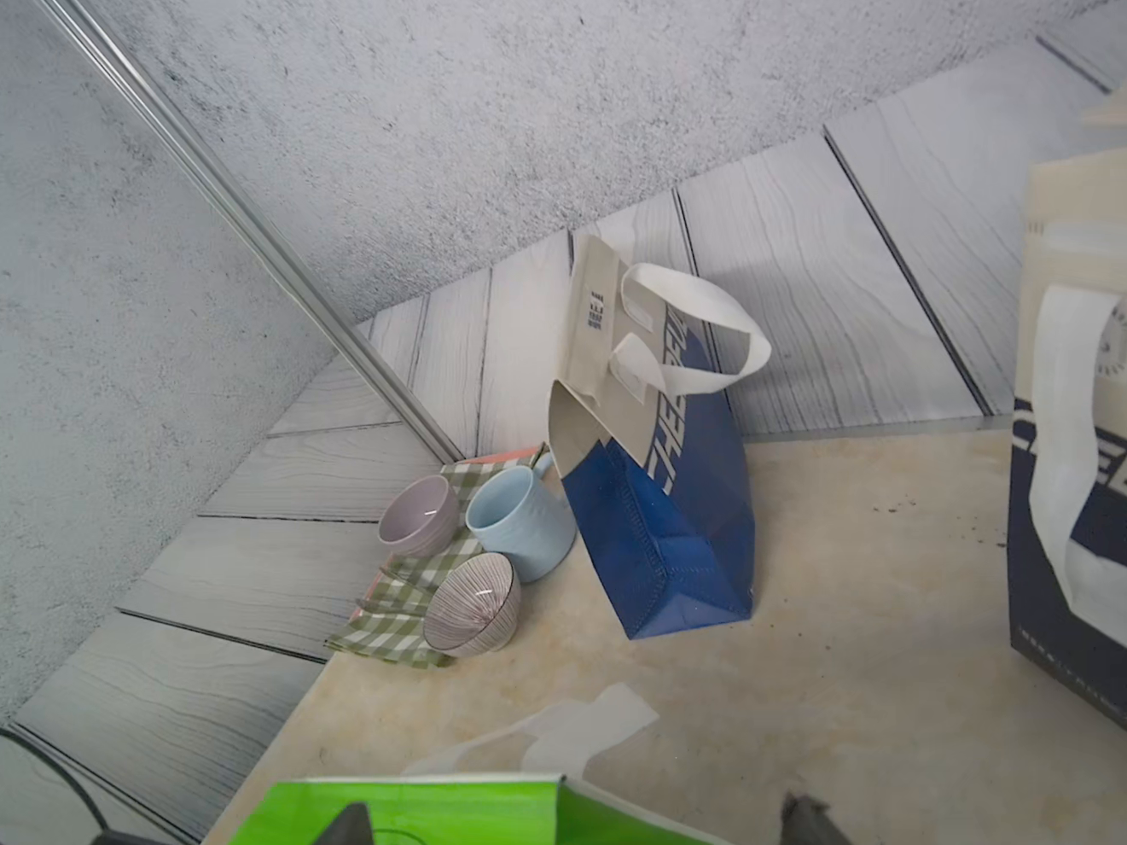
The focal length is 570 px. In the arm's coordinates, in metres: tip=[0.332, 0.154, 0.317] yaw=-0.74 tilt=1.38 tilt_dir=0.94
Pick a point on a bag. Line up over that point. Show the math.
Bag: at (639, 425)
Where the gripper would land: below the image
Offset right in the image ≈ -0.024 m
Offset up in the image ≈ 0.275 m
Image right, in the arm's axes = (cos(yaw), sin(yaw)) = (cos(-0.74), sin(-0.74)) = (0.738, -0.674)
Image up, in the arm's axes = (-sin(yaw), cos(yaw)) = (0.674, 0.738)
Move = offset right × image right + offset up × image up = -0.024 × (0.738, -0.674) + 0.275 × (0.674, 0.738) = (0.168, 0.219) m
New position = tip + move = (0.332, 0.154) + (0.168, 0.219) = (0.500, 0.373) m
Distance to move = √(0.168² + 0.219²) = 0.276 m
Already lined up (within 0.02 m)? 0.276 ≥ 0.02, so no
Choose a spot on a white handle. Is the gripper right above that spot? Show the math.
White handle: at (690, 294)
Where the gripper would land: below the image
Offset right in the image ≈ 0.036 m
Offset up in the image ≈ 0.349 m
Image right, in the arm's axes = (cos(yaw), sin(yaw)) = (cos(-0.74), sin(-0.74)) = (0.738, -0.674)
Image up, in the arm's axes = (-sin(yaw), cos(yaw)) = (0.674, 0.738)
Move = offset right × image right + offset up × image up = 0.036 × (0.738, -0.674) + 0.349 × (0.674, 0.738) = (0.262, 0.233) m
New position = tip + move = (0.332, 0.154) + (0.262, 0.233) = (0.594, 0.387) m
Distance to move = √(0.262² + 0.233²) = 0.351 m
Lined up (within 0.02 m)? 0.351 ≥ 0.02, so no
